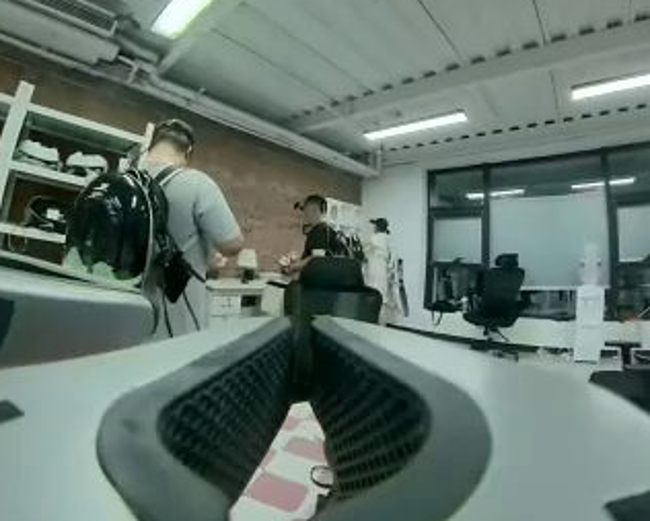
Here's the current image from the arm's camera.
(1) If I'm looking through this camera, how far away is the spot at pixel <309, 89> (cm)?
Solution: Approximately 312.6 cm.
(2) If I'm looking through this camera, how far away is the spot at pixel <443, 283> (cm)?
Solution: Approximately 487.6 cm.
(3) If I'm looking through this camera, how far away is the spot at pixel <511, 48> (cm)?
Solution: Approximately 205.7 cm.
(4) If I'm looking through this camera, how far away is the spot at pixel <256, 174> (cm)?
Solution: Approximately 380.6 cm.
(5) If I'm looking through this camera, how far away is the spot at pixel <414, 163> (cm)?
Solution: Approximately 489.8 cm.
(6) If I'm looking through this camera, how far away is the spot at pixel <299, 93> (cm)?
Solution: Approximately 323.2 cm.
